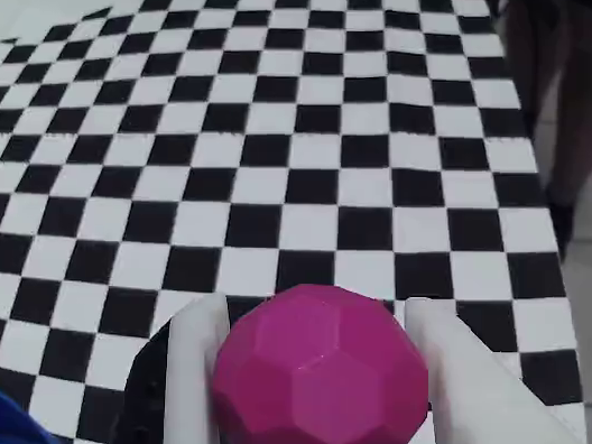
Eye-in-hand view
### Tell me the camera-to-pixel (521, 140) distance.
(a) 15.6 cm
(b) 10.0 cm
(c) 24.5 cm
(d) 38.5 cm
c

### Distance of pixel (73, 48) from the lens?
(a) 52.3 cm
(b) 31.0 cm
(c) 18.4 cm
b

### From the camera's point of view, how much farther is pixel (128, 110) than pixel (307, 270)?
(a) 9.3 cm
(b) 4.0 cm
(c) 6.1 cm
c

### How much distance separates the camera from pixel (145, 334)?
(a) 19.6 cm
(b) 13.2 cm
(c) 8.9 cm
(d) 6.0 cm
a

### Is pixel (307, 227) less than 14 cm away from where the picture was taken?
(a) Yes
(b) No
b

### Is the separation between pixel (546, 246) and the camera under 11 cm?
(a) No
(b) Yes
a

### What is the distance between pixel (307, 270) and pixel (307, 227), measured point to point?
1.9 cm

